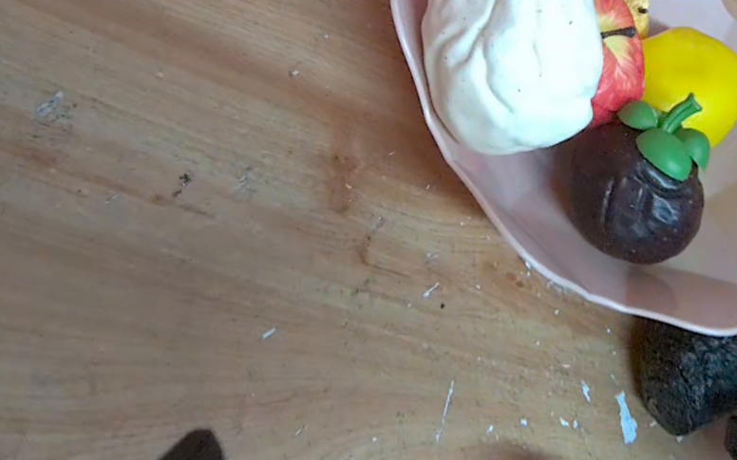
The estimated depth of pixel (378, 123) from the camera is 28.8 centimetres.
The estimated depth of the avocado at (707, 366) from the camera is 26.8 centimetres.
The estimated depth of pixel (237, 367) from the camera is 24.3 centimetres.
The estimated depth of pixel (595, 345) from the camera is 30.0 centimetres.
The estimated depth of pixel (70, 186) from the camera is 23.8 centimetres.
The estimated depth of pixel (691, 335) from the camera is 27.2 centimetres.
